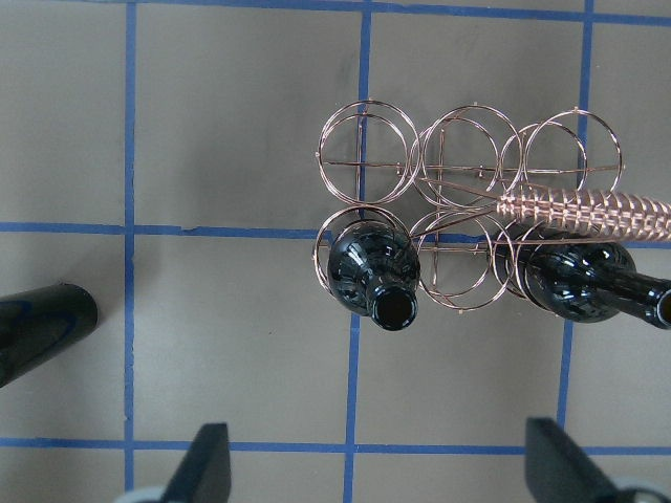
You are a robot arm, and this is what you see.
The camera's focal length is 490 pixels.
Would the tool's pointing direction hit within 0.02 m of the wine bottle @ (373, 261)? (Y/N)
N
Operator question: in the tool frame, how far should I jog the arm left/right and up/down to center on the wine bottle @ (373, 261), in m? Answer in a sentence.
It's 0.013 m to the right and 0.030 m up in the gripper's frame.
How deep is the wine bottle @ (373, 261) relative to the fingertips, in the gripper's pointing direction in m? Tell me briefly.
About 0.193 m, forward only.
